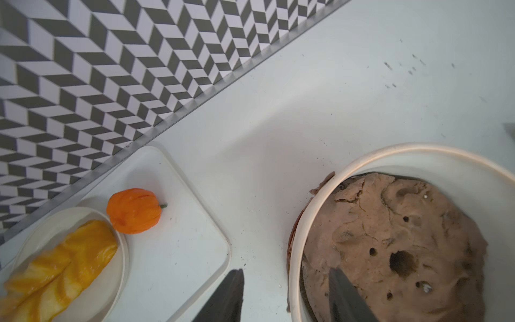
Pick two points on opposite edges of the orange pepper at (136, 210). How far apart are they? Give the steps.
Real span ≈ 6.3 cm
Edges: (128, 189), (145, 230)
Span in the image = √((145 − 128)² + (230 − 189)²) = 44 px
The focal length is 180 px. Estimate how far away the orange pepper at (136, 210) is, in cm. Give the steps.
Depth = focal length × real span ÷ span in the image = 180 × 6.3 ÷ 44 = 25.8 cm
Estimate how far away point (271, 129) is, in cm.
32.3
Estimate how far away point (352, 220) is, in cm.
17.6
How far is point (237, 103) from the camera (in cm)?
34.8
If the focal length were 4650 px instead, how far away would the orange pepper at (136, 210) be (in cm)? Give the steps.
Depth = focal length × real span ÷ span in the image = 4650 × 6.3 ÷ 44 = 665.8 cm
